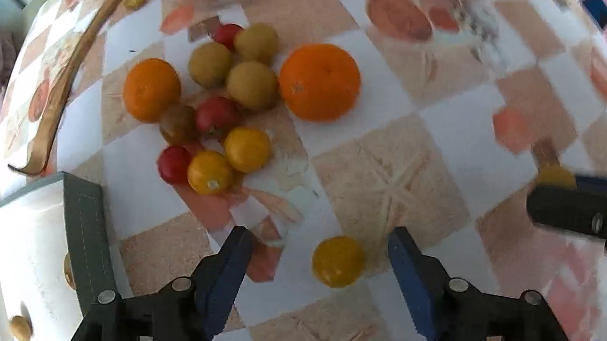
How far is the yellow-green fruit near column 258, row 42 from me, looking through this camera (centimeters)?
13.3 centimeters

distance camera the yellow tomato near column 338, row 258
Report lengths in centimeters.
10.7 centimeters

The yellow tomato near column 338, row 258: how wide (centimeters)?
2.3 centimeters

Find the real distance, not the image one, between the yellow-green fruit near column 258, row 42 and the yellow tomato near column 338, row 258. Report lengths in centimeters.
11.4 centimeters

